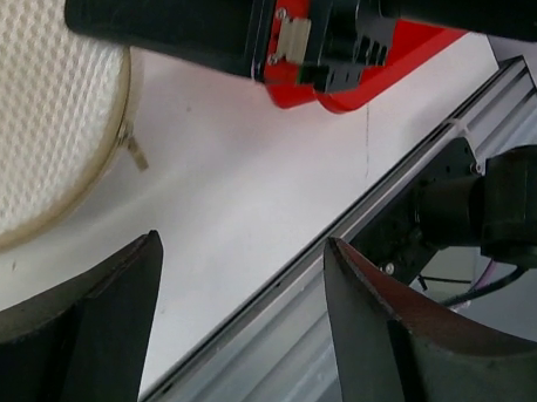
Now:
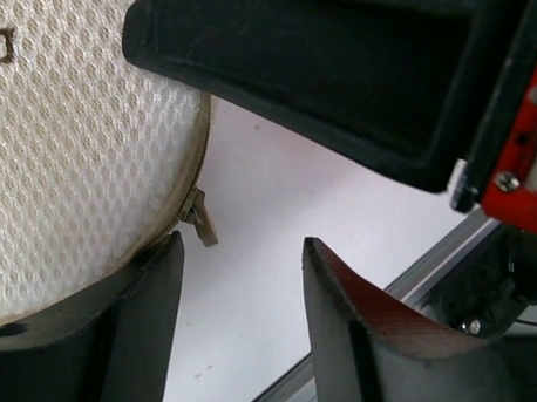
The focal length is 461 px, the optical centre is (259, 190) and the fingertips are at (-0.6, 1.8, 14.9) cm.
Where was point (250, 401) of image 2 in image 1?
[201, 341]
